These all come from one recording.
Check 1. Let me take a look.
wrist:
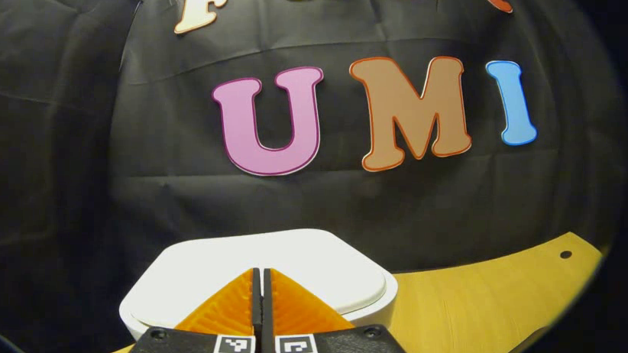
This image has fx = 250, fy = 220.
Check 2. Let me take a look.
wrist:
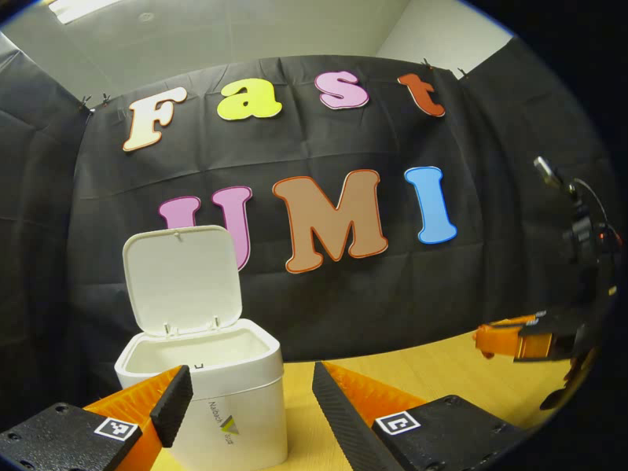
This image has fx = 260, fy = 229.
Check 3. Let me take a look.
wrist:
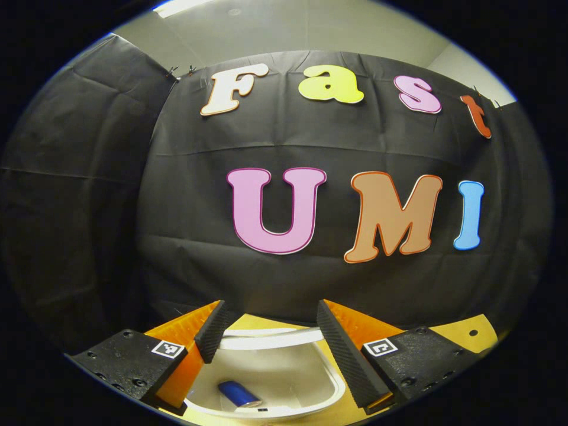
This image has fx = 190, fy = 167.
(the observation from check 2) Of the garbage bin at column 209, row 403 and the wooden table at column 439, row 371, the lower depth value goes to the garbage bin.
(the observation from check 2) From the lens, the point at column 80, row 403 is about 37.2 centimeters away.
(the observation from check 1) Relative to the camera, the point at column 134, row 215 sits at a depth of 64.8 centimeters.
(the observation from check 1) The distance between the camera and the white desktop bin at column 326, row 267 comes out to 19.9 centimeters.
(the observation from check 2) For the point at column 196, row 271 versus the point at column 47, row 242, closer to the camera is the point at column 196, row 271.
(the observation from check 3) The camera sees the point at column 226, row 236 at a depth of 59.8 centimeters.
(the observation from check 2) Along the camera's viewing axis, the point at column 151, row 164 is 68.8 centimeters out.
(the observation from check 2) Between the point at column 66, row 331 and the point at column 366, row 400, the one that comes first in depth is the point at column 366, row 400.
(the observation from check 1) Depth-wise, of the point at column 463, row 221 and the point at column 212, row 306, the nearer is the point at column 212, row 306.
